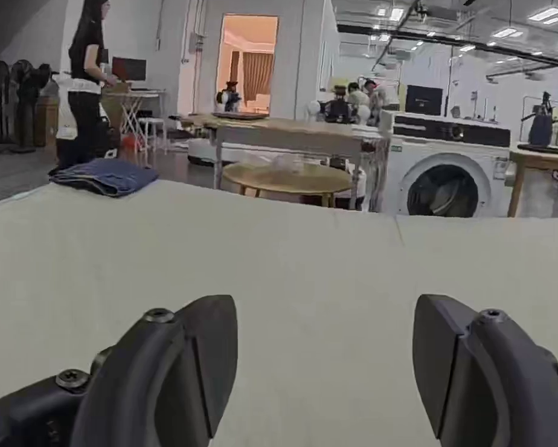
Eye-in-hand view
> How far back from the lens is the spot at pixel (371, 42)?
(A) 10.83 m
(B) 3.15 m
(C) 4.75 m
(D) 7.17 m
(D) 7.17 m
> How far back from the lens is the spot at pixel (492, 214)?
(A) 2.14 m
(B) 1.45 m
(B) 1.45 m
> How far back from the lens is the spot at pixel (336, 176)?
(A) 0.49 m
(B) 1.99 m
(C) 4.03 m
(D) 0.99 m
(B) 1.99 m
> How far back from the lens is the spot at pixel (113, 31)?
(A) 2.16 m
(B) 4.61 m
(B) 4.61 m
